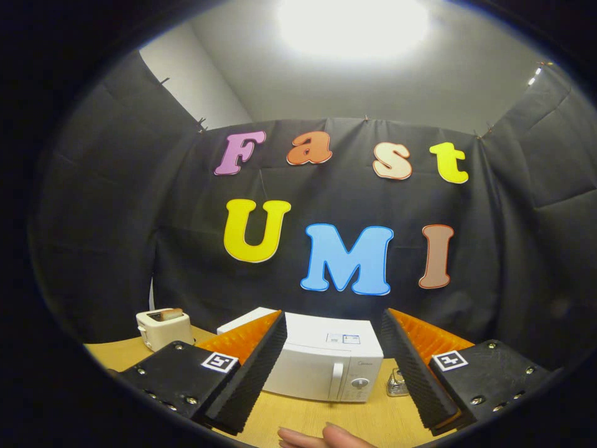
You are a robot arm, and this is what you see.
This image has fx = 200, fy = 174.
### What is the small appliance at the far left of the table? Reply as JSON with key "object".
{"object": "toaster"}

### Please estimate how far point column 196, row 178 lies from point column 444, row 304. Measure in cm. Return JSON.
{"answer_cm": 138.1}

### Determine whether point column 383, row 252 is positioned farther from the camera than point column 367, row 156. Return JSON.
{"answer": false}

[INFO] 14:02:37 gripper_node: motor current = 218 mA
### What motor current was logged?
The logged motor current was 218 mA.

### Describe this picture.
A fisheye view shows two gripper jaws over a wooden table with household appliances, in front of a black curtain with colourful letters reading "Fast UMI".

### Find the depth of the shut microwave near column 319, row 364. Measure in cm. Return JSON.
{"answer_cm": 34.8}

